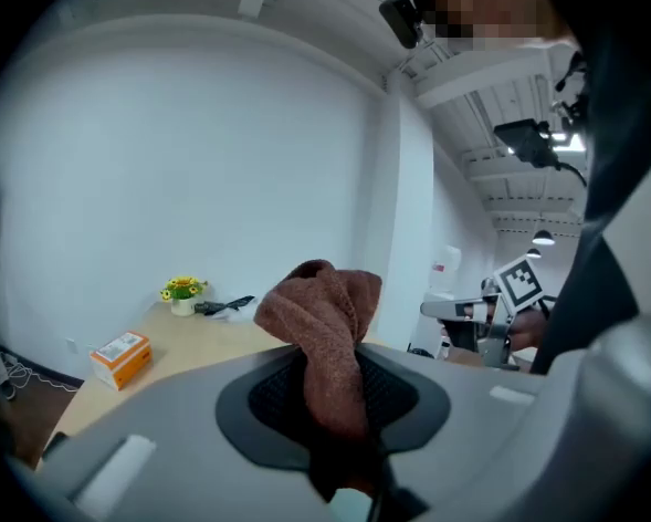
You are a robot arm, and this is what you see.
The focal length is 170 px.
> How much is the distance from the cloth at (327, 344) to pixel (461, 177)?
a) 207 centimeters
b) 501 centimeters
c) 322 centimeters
c)
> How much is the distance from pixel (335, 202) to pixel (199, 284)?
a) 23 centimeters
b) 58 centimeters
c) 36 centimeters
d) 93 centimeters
d)
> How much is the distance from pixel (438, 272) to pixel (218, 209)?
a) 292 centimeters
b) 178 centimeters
b)
